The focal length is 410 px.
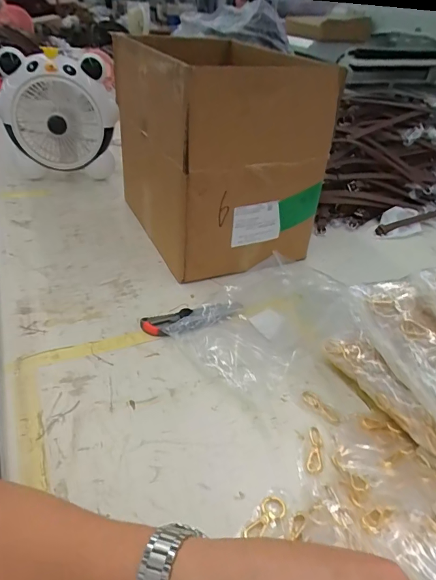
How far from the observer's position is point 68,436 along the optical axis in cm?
42.7

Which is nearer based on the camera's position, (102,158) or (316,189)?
(316,189)

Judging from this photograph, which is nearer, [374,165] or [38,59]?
[38,59]

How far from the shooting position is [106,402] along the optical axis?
0.465 metres

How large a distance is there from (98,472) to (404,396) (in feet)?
1.076

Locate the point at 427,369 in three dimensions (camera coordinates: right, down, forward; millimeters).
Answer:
(208, 79, 403)

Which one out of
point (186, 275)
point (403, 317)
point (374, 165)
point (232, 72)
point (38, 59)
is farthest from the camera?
point (374, 165)

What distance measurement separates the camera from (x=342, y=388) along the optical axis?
520 mm

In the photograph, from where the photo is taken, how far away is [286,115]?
0.586m

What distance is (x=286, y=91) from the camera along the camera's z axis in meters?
0.568

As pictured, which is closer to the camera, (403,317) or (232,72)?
(403,317)

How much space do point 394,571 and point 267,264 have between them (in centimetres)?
50.1

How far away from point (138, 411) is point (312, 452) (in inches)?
7.69

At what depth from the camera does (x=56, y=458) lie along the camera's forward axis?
1.328ft

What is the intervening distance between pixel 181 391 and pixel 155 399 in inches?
1.27

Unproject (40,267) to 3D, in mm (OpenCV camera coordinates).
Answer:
(-291, -37, 666)

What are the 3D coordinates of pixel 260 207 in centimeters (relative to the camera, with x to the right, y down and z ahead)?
(6.6, -12.9, 63.5)

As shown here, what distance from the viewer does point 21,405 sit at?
448 millimetres

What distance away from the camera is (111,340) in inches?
21.54

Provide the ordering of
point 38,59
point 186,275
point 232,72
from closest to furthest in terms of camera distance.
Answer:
point 232,72
point 186,275
point 38,59

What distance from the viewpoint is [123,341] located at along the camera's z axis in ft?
1.802

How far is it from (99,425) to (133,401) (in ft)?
0.151

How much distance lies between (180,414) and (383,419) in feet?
0.763
